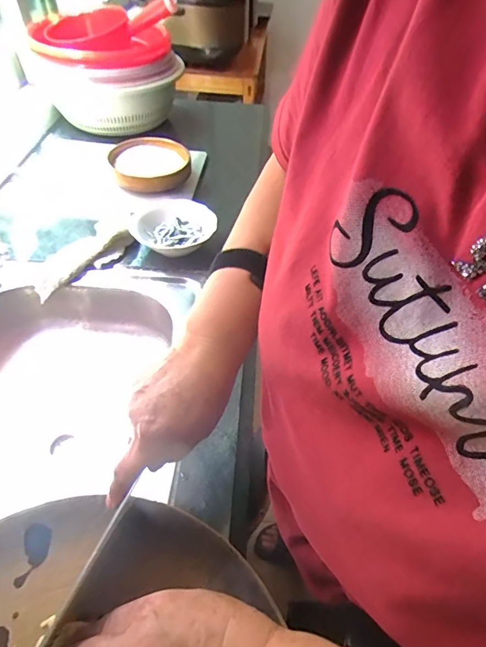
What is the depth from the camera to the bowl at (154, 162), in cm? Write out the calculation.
Opposite edges: (107, 161), (191, 161)
Physical span parallel to the image plane ≈ 16.1 cm
Span in the image = 191 - 107 = 84 px
Focal length ≈ 410 px
Distance = focal length · physical span / span in the image = 410 · 16.1 / 84 = 78.6 cm
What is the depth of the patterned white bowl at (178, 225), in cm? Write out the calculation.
Opposite edges: (127, 228), (217, 228)
Physical span parallel to the image plane ≈ 15.3 cm
Span in the image = 217 - 127 = 90 px
Distance = focal length · physical span / span in the image = 410 · 15.3 / 90 = 69.7 cm
